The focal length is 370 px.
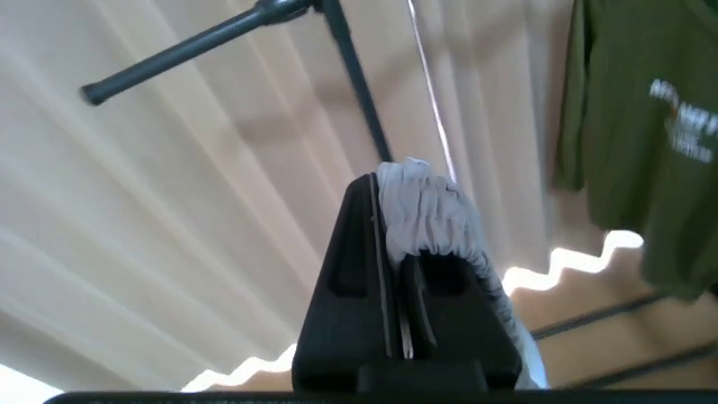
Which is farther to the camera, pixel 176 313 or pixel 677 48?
pixel 176 313

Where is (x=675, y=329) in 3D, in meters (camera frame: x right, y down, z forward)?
(0.899, 0.358, 1.010)

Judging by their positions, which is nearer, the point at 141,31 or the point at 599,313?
the point at 141,31

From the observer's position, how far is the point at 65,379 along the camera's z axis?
113.8 centimetres

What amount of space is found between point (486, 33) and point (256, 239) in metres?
0.677

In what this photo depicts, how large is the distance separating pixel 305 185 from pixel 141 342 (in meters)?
0.757

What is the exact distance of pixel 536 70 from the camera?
0.727m

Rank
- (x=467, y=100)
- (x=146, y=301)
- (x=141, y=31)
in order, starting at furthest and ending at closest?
(x=146, y=301)
(x=467, y=100)
(x=141, y=31)

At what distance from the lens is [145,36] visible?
56.6 centimetres

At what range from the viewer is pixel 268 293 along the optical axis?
1045mm

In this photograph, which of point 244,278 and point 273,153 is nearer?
point 273,153

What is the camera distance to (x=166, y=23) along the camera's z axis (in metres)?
0.564

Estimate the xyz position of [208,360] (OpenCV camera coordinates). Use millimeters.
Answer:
(-502, 534, 1212)

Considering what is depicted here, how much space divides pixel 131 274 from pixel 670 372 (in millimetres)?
1429

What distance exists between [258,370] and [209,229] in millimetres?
712

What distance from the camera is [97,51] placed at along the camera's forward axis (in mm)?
579

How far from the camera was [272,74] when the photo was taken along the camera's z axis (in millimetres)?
658

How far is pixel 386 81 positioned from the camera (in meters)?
0.691

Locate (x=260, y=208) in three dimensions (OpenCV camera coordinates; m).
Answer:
(-0.224, 0.013, 0.844)

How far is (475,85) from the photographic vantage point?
72.4 cm

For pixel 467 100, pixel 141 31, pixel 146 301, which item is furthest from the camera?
pixel 146 301

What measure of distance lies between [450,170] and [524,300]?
61.7 cm

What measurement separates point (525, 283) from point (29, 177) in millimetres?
1339
